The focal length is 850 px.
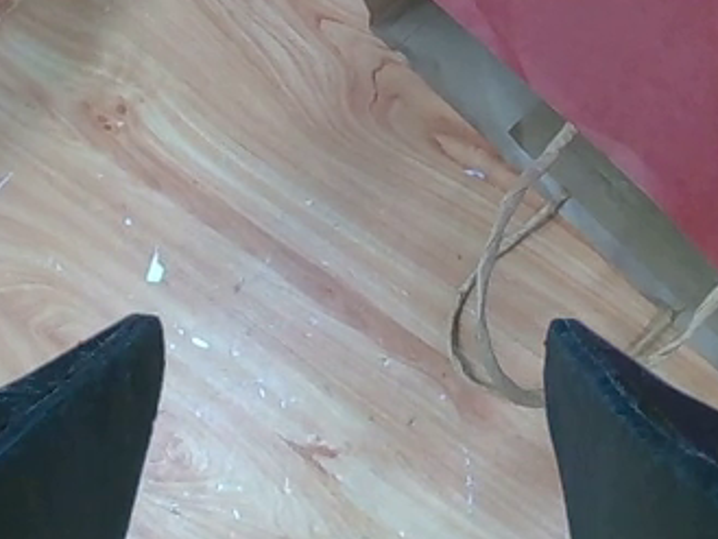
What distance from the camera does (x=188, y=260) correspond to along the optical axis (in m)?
0.412

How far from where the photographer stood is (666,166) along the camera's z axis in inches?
10.43

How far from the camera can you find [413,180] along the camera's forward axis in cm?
40.5

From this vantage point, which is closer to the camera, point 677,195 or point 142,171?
point 677,195

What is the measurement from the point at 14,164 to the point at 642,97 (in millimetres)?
310

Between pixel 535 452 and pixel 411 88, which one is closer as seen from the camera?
pixel 535 452

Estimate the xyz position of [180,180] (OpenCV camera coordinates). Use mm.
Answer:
(-88, -44, 418)

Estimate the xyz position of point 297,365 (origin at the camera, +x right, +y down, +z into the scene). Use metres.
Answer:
(-0.028, 0.044, 0.398)

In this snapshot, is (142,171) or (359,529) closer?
(359,529)

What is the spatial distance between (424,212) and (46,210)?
0.187 metres

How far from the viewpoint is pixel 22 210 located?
0.425m

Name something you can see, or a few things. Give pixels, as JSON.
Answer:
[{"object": "twisted handles", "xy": [485, 273]}]

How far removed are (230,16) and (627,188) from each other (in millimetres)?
215

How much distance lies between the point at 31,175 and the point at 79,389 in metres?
0.347

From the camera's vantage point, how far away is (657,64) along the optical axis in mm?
270

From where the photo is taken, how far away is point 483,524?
1.238 feet

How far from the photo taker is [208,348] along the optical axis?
40.4 cm

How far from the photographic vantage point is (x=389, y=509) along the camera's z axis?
38.3 cm
